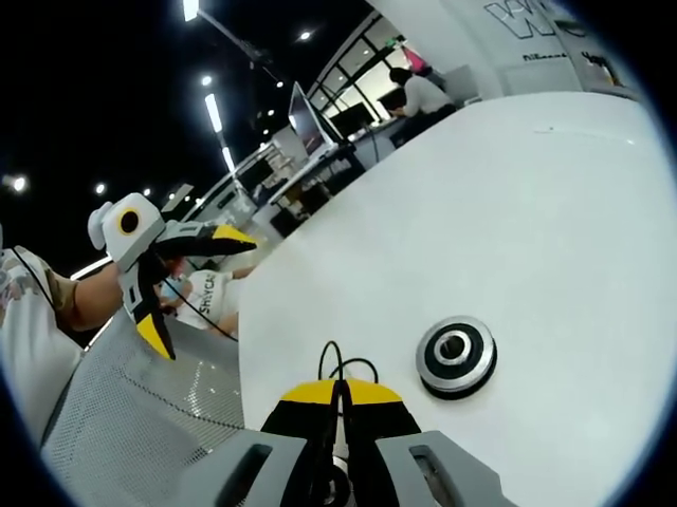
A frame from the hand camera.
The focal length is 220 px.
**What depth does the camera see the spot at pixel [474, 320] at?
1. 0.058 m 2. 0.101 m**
2

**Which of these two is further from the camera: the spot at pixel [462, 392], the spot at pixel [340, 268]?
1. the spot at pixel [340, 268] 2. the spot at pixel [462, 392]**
1

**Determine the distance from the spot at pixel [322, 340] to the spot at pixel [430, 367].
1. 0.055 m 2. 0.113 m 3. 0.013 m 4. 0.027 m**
2

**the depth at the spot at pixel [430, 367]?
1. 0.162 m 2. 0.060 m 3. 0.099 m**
3

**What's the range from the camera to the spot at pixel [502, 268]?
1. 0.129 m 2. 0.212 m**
1

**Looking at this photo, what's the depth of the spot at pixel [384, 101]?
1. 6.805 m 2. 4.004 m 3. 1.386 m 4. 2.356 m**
4

